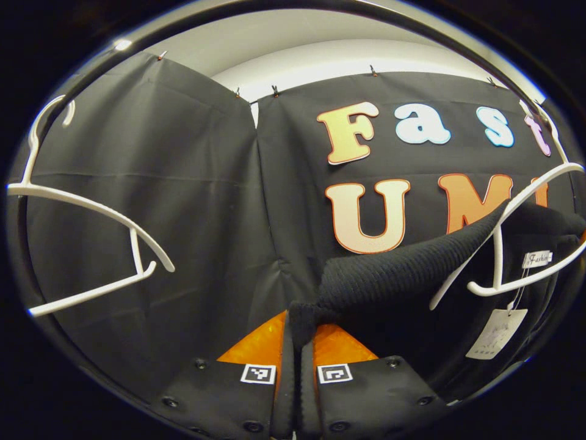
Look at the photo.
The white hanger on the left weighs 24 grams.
Is it the case that the black ribbed knit garment @ (x=395, y=278) lies farther from the camera than pixel (x=211, y=84)? Return a boolean.
false

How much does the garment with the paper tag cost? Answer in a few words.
I can't tell from here.

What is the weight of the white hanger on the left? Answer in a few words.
24 grams

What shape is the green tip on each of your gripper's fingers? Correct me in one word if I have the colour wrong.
Orange

Could you check which is nearer to the camera, pixel (x=179, y=297) or pixel (x=307, y=107)?
pixel (x=179, y=297)

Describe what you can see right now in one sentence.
My gripper with orange fingertips is holding part of a black knit garment, with white hangers on either side and colourful letters on a black fabric backdrop.

